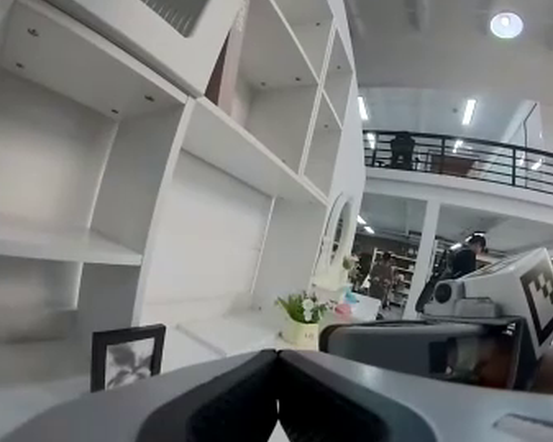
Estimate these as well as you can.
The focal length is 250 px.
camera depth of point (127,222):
36.0 centimeters
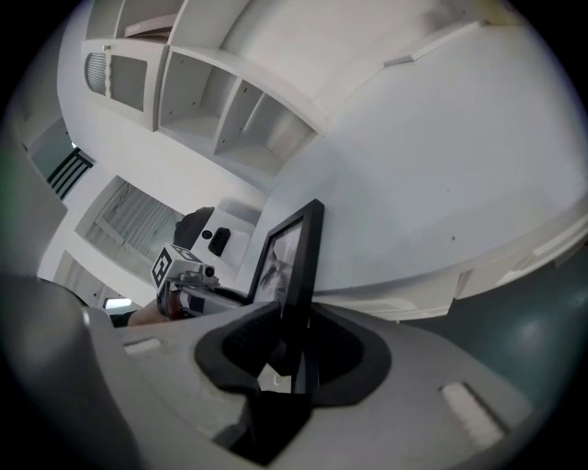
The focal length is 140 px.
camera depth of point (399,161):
10.0 centimeters
